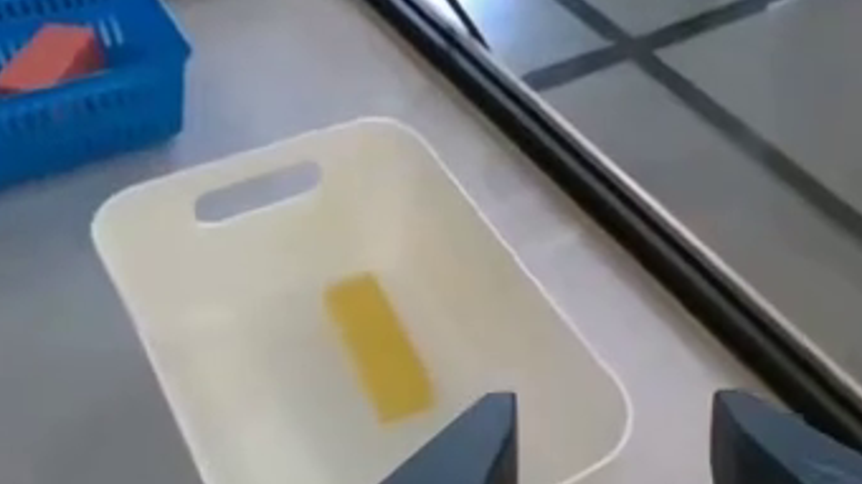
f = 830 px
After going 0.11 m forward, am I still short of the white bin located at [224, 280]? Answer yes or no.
yes
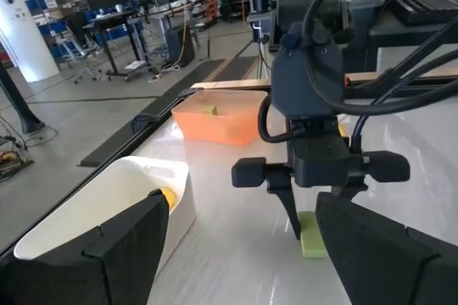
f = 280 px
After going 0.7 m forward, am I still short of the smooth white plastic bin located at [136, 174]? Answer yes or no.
no
